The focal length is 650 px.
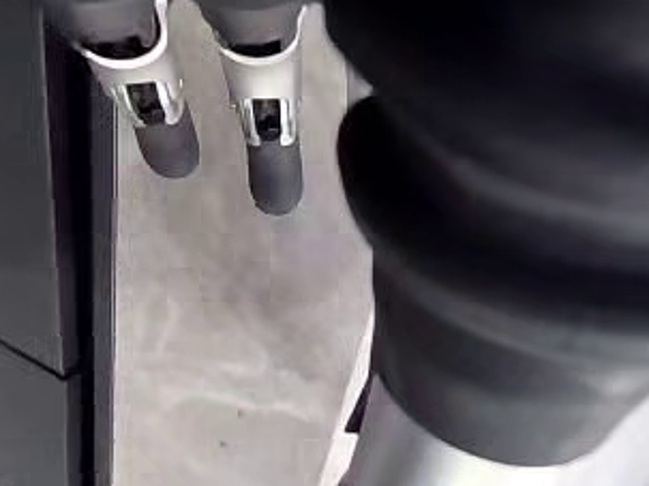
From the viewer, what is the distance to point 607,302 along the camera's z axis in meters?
0.085

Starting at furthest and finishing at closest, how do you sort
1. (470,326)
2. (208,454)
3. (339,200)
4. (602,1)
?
(208,454) > (339,200) > (470,326) > (602,1)

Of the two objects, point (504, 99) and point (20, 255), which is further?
point (20, 255)

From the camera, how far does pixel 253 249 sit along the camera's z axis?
0.982 feet

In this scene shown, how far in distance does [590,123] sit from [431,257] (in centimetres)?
3.0

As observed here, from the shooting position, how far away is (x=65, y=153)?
33.5 centimetres

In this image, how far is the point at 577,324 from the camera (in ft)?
0.284

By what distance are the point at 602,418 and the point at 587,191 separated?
6.2cm

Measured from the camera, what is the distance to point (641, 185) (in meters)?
0.072

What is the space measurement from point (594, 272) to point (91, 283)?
0.331 m

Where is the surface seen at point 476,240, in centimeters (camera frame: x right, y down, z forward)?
(2.1, 0.0, 8.9)

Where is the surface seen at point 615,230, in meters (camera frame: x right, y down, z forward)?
(0.036, -0.001, 0.079)

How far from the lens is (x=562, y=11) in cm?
6.9

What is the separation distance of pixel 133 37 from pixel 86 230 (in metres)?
0.199

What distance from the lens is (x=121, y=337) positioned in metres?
0.372

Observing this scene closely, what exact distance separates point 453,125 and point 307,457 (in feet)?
0.973

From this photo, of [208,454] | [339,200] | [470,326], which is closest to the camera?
[470,326]

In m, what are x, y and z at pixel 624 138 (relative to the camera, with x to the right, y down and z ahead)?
(0.033, -0.011, 0.071)

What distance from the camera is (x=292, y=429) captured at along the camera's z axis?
13.32 inches

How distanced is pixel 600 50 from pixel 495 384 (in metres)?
0.062

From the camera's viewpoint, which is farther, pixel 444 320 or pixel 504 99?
pixel 444 320

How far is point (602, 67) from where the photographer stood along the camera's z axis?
0.070 metres

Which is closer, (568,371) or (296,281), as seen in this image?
(568,371)
